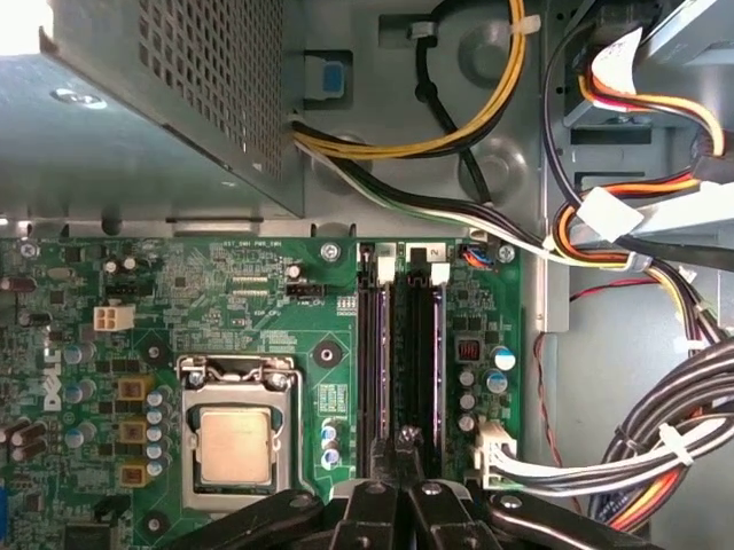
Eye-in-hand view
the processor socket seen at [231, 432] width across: 1.2 inches
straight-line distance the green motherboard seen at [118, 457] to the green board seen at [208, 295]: 3.2 inches
